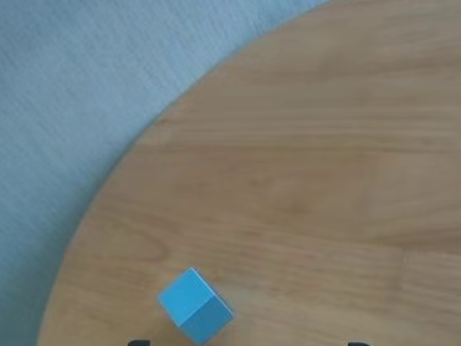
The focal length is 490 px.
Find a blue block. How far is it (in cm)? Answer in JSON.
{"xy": [191, 303], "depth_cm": 29.5}
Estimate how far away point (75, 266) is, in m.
0.407
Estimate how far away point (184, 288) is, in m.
0.304
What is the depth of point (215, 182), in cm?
39.4
